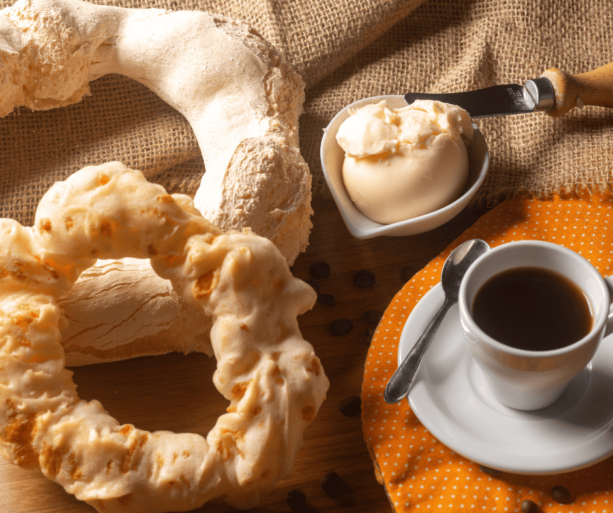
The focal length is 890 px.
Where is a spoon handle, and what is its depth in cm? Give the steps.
Position in the image: (413, 359)
Endpoints: (388, 403), (448, 301)
Size in the image = √((448 − 388)² + (403 − 301)²) = 118 px
Real size ≈ 6.1 cm
Distance from the camera = focal length × real size ÷ size in the image = 890 × 6.1 ÷ 118 = 46.0 cm
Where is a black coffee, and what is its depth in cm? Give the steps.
Position in the image: (532, 310)
Endpoints: (475, 302), (591, 316)
Size in the image = √((591 − 475)² + (316 − 302)²) = 117 px
Real size ≈ 5.6 cm
Distance from the camera = focal length × real size ÷ size in the image = 890 × 5.6 ÷ 117 = 42.6 cm
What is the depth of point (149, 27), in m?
0.54
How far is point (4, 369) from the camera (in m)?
0.41
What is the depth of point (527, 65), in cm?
58.1
